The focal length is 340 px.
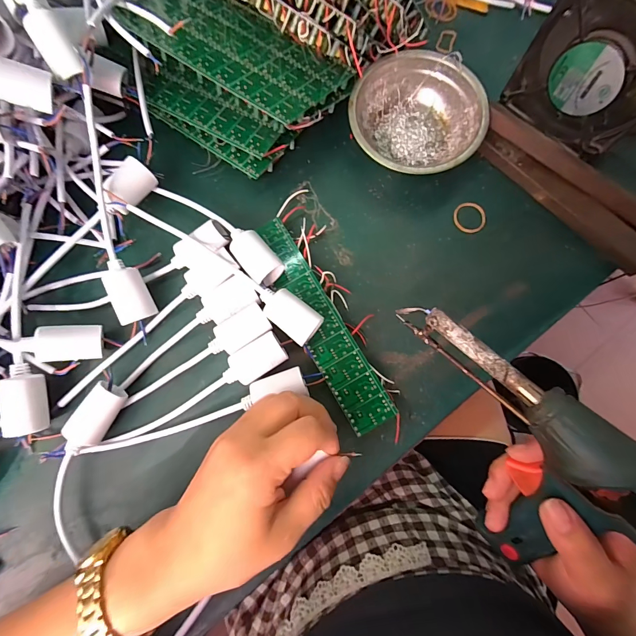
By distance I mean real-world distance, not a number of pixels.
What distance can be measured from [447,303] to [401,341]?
5.7 cm

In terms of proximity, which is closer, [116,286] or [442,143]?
[116,286]

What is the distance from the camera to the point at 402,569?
0.302 metres

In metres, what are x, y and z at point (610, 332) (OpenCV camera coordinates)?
(0.941, 0.047, 1.083)

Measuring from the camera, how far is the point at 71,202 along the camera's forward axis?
1.033ft

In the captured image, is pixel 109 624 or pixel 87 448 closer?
pixel 109 624

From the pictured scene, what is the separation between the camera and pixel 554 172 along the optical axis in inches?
12.96

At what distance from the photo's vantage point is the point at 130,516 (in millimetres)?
268

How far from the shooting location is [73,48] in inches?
9.93

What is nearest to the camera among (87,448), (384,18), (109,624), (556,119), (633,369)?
(109,624)

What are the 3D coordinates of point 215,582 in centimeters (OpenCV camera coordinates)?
(-5.5, 14.2, 18.1)

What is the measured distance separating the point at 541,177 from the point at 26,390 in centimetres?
48.9

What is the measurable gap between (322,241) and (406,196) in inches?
3.92

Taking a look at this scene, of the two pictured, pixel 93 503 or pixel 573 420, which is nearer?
pixel 573 420

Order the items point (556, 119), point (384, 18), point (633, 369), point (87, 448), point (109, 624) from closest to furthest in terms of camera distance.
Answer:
point (109, 624) < point (87, 448) < point (384, 18) < point (556, 119) < point (633, 369)

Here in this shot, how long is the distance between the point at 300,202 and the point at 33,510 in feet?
1.132

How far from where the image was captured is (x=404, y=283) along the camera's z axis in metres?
0.319

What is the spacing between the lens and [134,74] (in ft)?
1.023

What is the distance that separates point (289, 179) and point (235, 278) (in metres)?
0.129

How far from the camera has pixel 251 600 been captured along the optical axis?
14.46 inches

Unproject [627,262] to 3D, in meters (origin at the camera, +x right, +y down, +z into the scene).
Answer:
(0.286, -0.051, 0.311)

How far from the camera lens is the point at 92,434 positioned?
261 mm

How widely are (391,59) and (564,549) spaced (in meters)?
0.418
